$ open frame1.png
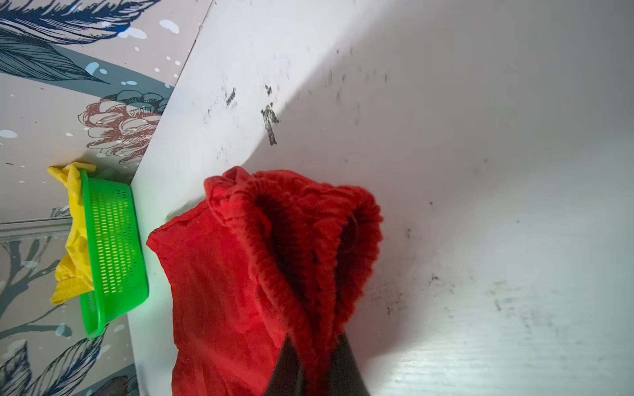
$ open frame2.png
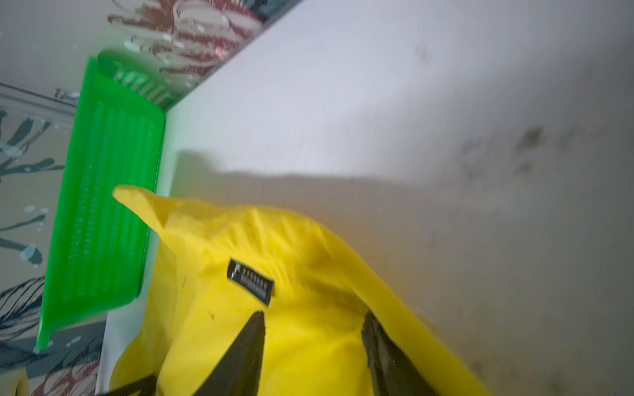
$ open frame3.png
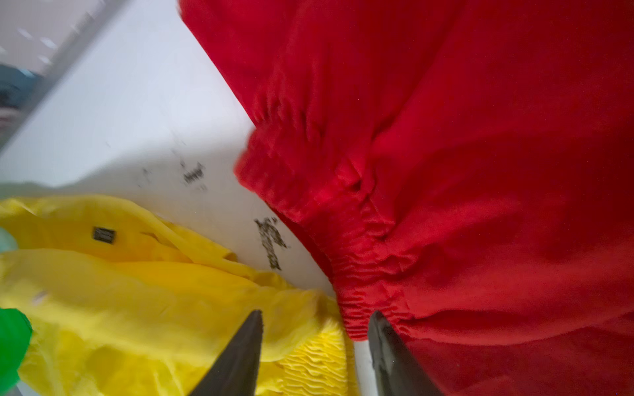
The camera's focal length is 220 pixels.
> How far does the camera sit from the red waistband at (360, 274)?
Approximately 5.4 inches.
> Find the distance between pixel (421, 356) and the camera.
Approximately 6.0 inches.
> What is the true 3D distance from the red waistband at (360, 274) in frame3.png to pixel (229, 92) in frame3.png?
Approximately 6.3 inches.
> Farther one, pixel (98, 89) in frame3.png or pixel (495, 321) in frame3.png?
Pixel (98, 89) in frame3.png.
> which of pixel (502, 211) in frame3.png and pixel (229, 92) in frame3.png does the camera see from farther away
Pixel (229, 92) in frame3.png.
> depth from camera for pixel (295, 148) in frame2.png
Approximately 5.8 inches.
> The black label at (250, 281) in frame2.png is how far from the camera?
Approximately 5.9 inches.
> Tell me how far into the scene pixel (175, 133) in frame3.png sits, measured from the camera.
Approximately 8.0 inches.
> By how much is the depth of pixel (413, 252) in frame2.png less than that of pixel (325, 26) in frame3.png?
0.8 inches.
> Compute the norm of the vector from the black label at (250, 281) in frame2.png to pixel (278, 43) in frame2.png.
Approximately 6.7 inches.
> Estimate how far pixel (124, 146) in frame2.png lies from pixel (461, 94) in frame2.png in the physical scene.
Approximately 16.1 inches.
